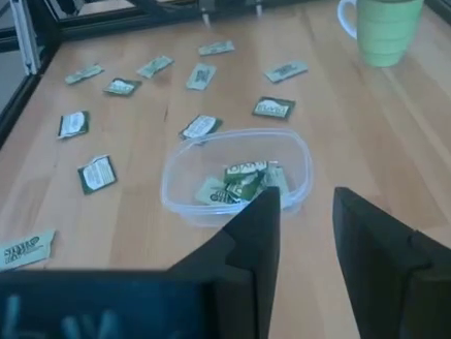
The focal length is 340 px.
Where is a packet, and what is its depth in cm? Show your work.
Position in the image: (99, 172)
Opposite edges: (81, 180), (112, 167)
Span in pixels = sqrt((112 - 81)^2 + (180 - 167)^2) = 34 px
Real span ≈ 3.9 cm
Distance from the camera = focal length * real span / span in pixels = 340 * 3.9 / 34 = 39.0 cm
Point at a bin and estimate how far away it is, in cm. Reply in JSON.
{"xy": [176, 186], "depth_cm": 35.1}
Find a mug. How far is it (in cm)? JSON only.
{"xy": [389, 19], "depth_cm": 43.6}
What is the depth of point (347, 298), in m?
0.278
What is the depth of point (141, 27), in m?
0.671
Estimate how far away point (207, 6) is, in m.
0.658
